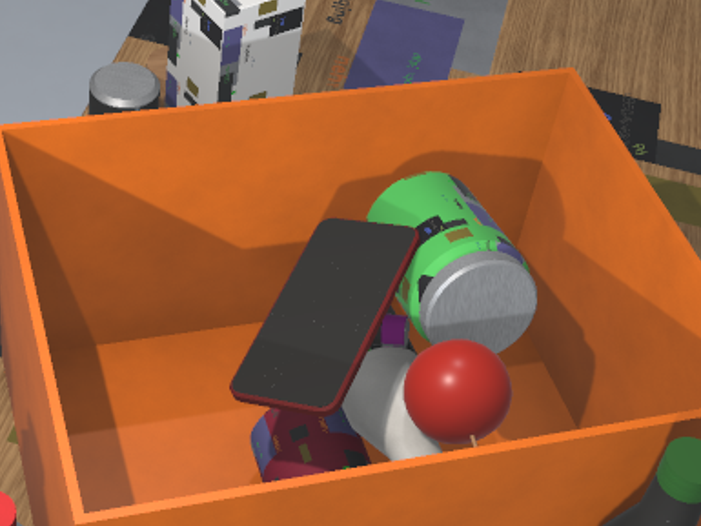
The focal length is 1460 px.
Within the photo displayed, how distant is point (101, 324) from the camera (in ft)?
3.456

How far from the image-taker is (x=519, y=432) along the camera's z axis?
1.067m

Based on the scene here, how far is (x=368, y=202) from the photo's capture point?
1047 millimetres

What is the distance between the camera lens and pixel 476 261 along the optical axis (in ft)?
2.968

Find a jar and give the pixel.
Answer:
(457, 264)

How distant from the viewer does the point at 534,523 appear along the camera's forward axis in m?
0.839

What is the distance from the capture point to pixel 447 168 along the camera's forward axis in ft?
3.432

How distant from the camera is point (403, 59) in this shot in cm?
136.5

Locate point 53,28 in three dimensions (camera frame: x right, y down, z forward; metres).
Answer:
(-0.558, -0.442, 2.710)

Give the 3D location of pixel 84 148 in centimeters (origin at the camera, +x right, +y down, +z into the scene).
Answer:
(-17.0, -7.3, 92.7)

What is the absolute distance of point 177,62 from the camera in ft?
3.664
